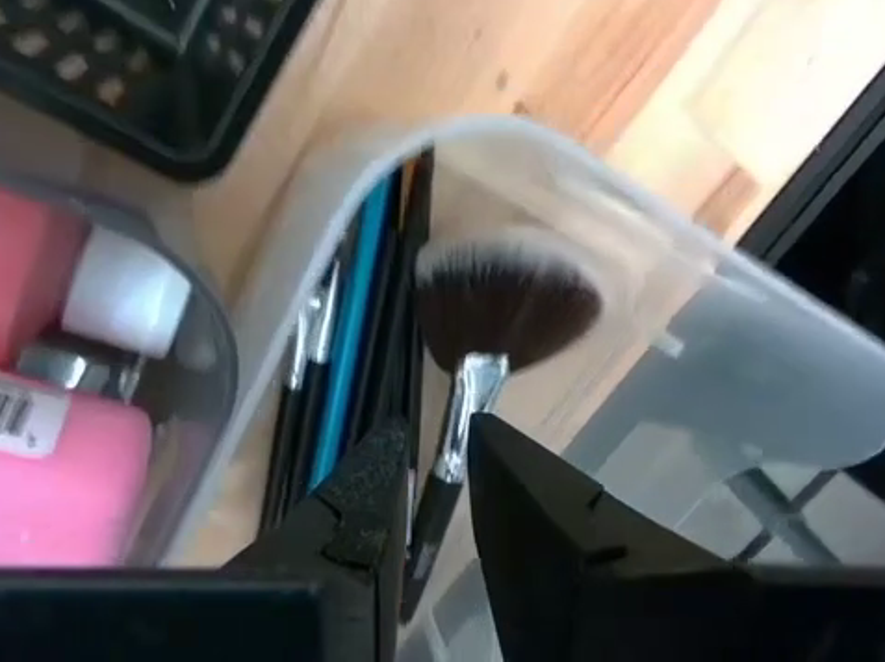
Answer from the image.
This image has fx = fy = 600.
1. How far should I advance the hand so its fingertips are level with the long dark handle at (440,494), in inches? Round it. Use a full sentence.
The fingertips would draw level with the long dark handle at (440,494) after a forward move of 3 inches.
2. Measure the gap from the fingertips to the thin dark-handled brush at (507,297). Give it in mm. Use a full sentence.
Right now, the thin dark-handled brush at (507,297) is 70 millimeters from the gripper tips.
